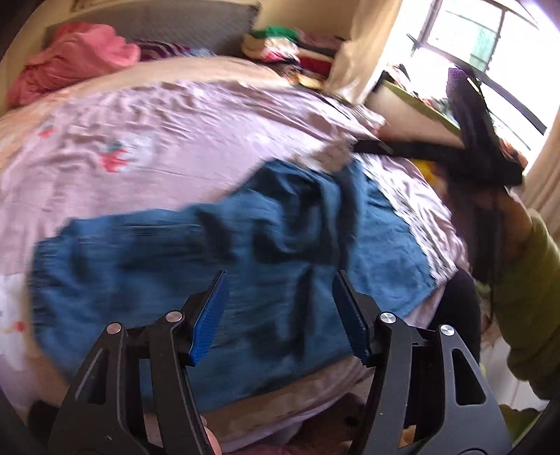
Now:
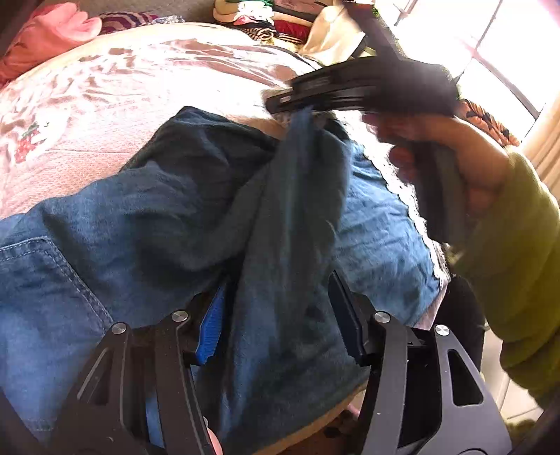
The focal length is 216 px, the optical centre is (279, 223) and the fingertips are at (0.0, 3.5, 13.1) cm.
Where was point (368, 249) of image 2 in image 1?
[379, 251]
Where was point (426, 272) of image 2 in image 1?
[424, 271]
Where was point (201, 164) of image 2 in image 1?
[285, 196]
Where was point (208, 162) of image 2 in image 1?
[286, 195]
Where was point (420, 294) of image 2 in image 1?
[419, 286]
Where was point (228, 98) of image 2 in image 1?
[281, 145]
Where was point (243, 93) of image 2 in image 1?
[291, 141]
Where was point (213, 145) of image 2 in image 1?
[289, 185]
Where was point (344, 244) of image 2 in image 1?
[364, 247]
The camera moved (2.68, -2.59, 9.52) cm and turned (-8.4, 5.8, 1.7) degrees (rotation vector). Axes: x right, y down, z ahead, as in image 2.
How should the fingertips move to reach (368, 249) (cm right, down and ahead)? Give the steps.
Match in image 1: (379, 251)
Lens distortion: small
Corrected for the turn = (379, 251) rotated by (8.4, -5.8, -1.7) degrees = (353, 216)
Shift in y = 216 - 249 = -33 px
Pixels from centre = 216 - 223 = -7 px
Depth = (focal length * move down - pixels from centre * move ahead) / shift = (216 * (-2.59) - (-7) * 9.52) / (-33) = (-559.44 - (-66.64)) / (-33) = -492.8 / (-33) = 14.9 cm
Right of the camera: about 6.6 cm
Down from the camera: about 1.9 cm
Offset = (right, down, depth) - fingertips = (6.6, 1.9, 14.9) - (0.0, 3.5, 13.1) = (6.6, -1.6, 1.8) cm
Is that point where the fingertips would close? no
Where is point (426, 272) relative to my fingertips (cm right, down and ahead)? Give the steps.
Match in image 1: (424, 271)
Lens distortion: large, but it has little effect on this depth
Corrected for the turn = (424, 271) rotated by (8.4, -5.8, -1.7) degrees = (393, 233)
Shift in y = 233 - 272 = -39 px
Pixels from centre = 233 - 223 = 10 px
Depth = (focal length * move down - pixels from centre * move ahead) / shift = (216 * (-2.59) - 10 * 9.52) / (-39) = (-559.44 - 95.2) / (-39) = -654.64 / (-39) = 16.8 cm
Right of the camera: about 14.1 cm
Down from the camera: about 4.7 cm
Offset = (right, down, depth) - fingertips = (14.1, 4.7, 16.8) - (0.0, 3.5, 13.1) = (14.1, 1.2, 3.7) cm
Is that point where the fingertips would close? no
